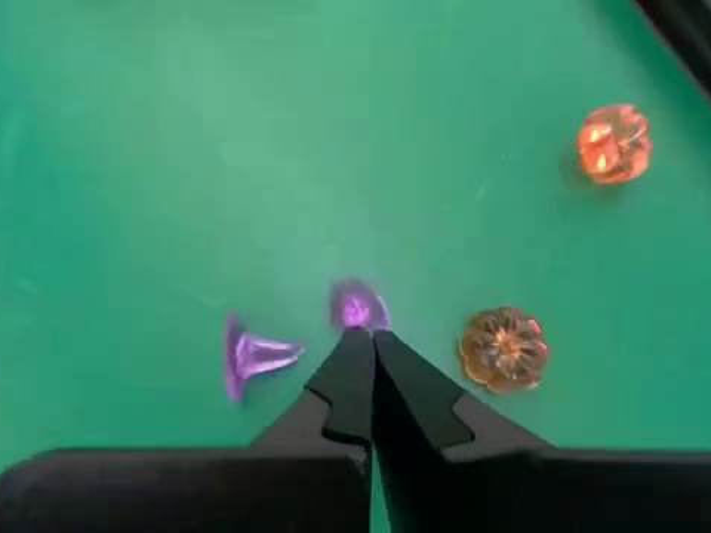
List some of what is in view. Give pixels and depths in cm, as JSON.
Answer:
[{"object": "small purple trinket", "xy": [356, 308], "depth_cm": 14.4}, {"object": "purple cone-shaped trinket", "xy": [255, 356], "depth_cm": 13.8}]

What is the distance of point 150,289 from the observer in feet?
0.47

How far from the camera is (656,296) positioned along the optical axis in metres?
0.15

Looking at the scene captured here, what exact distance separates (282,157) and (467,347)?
85 millimetres

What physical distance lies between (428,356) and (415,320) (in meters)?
0.01

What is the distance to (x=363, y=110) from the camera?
0.546 ft

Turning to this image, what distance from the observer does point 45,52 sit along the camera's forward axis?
170 mm

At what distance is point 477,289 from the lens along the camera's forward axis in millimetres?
147

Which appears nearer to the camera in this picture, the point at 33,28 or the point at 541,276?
the point at 541,276

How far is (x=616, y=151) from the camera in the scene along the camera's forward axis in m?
0.15

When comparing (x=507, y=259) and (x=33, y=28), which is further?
(x=33, y=28)

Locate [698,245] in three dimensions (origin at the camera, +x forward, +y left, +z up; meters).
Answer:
(0.153, -0.105, 0.007)

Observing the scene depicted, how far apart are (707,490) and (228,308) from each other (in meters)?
0.12

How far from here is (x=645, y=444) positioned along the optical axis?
0.13 metres

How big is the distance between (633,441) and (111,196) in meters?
0.17

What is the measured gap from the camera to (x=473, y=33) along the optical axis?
17.8cm

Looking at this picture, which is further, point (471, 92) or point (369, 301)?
point (471, 92)

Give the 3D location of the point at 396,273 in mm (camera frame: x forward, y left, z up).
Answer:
(148, -12, -2)
